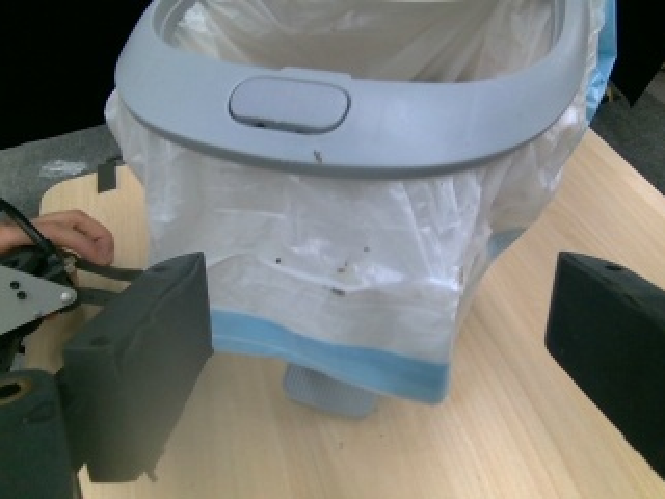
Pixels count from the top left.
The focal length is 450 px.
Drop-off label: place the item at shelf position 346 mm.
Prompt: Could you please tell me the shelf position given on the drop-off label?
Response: The shelf position given is 346 mm.

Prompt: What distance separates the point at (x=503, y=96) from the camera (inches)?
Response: 5.6

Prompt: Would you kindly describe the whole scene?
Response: A bin with a grey rim and a white liner with a blue edge hanging over its side stands on a light wooden table. Small dark specks are scattered on the liner, and dark gripper jaws reach in from both sides. Part of a person's hand is visible at the left.

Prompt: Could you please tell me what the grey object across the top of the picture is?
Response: It is the rounded plastic rim of a bin.

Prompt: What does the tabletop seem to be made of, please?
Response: It seems to be made of light-coloured wood or a wood-effect material.

